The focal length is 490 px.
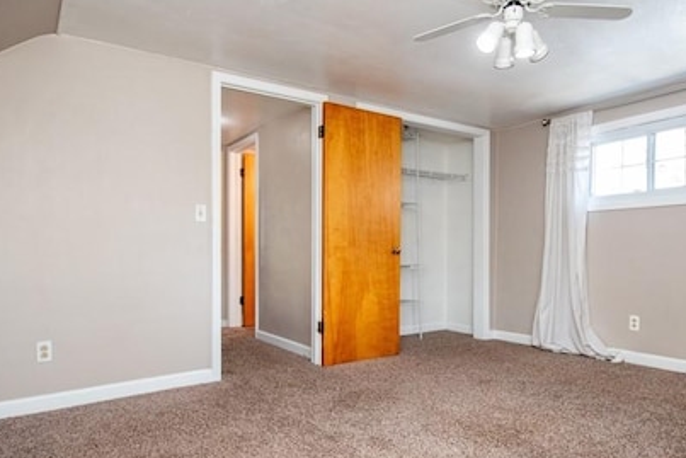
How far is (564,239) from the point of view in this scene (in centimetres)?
443

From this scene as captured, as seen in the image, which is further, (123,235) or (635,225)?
(635,225)

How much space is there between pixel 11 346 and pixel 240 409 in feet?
4.35

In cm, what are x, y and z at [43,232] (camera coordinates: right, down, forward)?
(-174, 2, 295)

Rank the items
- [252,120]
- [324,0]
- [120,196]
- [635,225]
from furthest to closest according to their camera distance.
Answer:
[252,120]
[635,225]
[120,196]
[324,0]

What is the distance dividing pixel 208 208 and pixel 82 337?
3.69ft

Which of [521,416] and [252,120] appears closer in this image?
[521,416]

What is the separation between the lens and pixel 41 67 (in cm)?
297

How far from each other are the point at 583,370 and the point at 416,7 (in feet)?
9.73

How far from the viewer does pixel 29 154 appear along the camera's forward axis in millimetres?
2927

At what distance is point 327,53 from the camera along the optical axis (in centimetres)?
324

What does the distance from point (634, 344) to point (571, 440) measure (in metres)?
2.07

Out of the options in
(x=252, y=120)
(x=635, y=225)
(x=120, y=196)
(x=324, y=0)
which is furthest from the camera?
(x=252, y=120)

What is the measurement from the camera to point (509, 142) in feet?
16.7

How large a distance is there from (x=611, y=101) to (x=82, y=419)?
4.53 metres

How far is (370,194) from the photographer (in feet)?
13.9

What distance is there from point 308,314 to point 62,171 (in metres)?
2.16

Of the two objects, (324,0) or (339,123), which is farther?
(339,123)

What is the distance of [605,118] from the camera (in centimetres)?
426

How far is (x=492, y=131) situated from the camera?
17.2 ft

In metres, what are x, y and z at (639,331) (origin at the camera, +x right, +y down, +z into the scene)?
(2.47, 0.85, 3.93)

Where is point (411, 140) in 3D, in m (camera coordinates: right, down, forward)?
(0.76, -0.98, 5.40)

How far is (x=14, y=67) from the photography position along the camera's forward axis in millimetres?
2898
